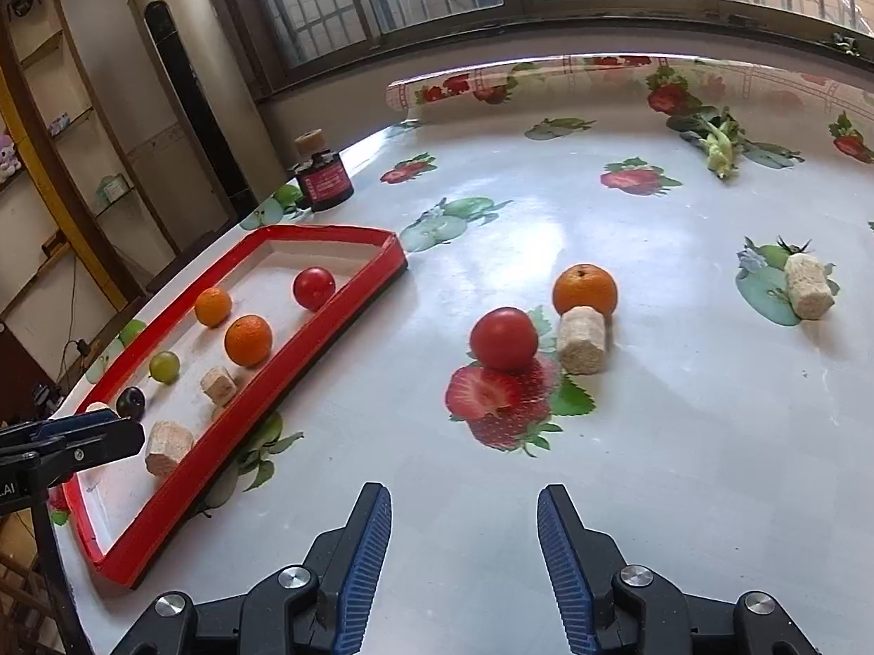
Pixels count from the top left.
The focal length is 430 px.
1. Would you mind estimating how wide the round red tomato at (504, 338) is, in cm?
About 3.4 cm.
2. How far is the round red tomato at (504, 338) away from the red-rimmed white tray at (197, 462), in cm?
About 17.8 cm.
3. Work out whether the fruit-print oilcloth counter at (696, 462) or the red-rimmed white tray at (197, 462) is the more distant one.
The red-rimmed white tray.
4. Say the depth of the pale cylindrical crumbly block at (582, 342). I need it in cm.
About 19.6 cm.
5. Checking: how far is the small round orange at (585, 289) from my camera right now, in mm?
About 214 mm.
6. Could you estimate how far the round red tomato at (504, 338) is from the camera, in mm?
About 208 mm.
